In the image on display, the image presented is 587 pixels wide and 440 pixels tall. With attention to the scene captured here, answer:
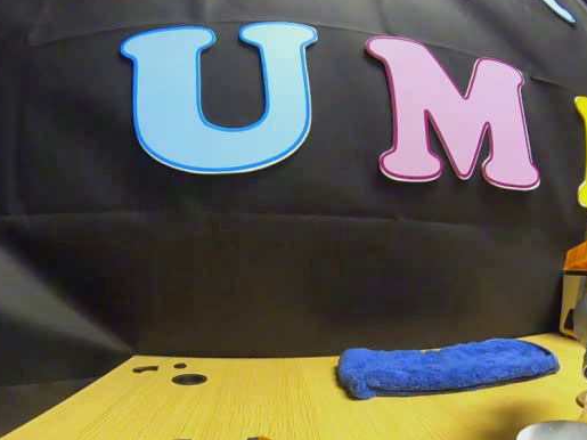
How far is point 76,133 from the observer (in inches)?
21.37

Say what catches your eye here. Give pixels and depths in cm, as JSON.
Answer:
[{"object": "counter", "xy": [290, 416], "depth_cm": 36.9}]

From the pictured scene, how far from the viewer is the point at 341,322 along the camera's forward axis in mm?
628

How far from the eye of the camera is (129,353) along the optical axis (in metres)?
0.60

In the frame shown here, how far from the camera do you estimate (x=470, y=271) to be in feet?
2.11

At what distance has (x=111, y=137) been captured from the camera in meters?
0.55

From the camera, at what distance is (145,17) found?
552 millimetres

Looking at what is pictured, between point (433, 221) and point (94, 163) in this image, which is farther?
point (433, 221)

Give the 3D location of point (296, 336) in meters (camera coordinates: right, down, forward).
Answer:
(0.011, 0.236, 0.626)

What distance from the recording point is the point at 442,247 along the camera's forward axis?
0.64m

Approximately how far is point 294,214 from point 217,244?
0.14 metres

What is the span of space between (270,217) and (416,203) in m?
0.26

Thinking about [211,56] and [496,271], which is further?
[496,271]

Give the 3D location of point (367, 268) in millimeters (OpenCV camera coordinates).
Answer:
(131, 92, 625)

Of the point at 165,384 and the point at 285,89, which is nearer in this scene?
the point at 165,384

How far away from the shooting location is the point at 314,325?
24.61 inches

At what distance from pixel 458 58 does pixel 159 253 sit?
72.6cm

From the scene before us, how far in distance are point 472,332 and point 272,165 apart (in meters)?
0.53
